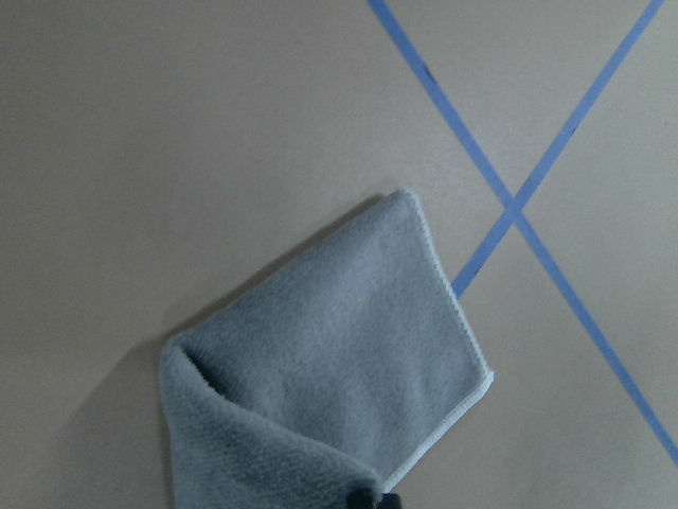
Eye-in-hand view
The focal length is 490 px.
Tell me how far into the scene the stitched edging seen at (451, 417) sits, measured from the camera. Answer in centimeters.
27.3 centimeters, roughly.

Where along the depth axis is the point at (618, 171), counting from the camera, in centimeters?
Around 37.4 centimeters.

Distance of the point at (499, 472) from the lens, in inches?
Somewhere near 11.5 inches.

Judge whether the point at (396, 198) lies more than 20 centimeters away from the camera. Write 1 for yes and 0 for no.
1

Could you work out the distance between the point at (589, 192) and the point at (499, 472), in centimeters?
About 20.4 centimeters apart.

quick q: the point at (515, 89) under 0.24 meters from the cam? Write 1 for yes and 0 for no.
0

